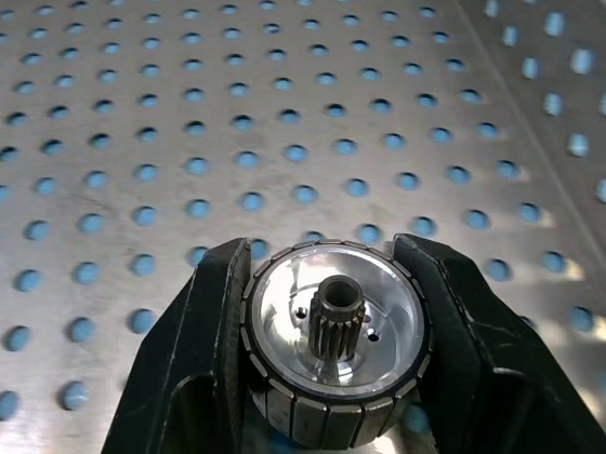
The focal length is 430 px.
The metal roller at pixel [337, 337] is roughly 3 cm across.
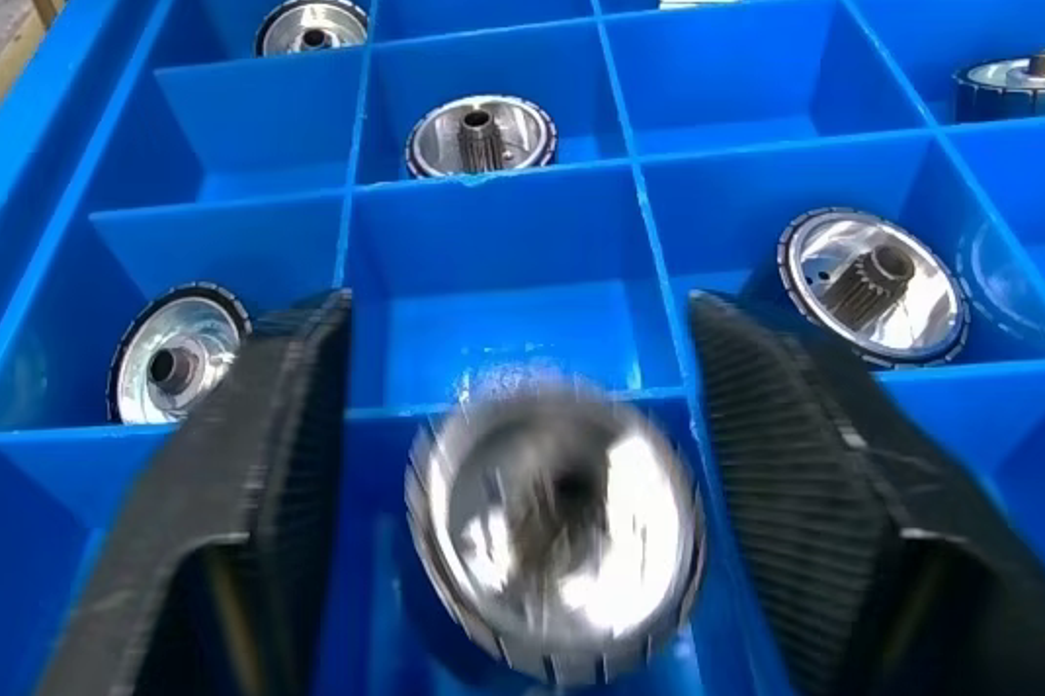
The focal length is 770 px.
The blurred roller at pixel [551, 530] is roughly 3 cm across.
